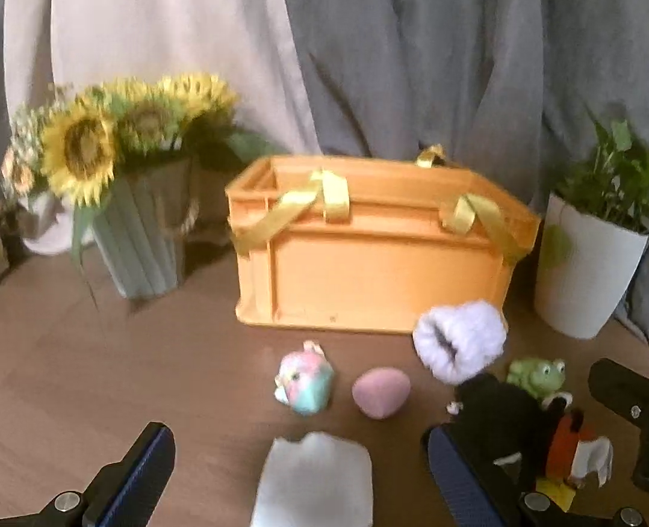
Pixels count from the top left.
I want to know how far the spot at (556, 444) is from the camera.
=> 18.0 cm
What distance is there between the spot at (215, 43) and the spot at (92, 499)?
=> 50.5 cm
depth of the spot at (332, 296)
=> 36.0 cm
Tell me how far into the scene the spot at (431, 264) sits, measured from the camera.
=> 33.7 cm
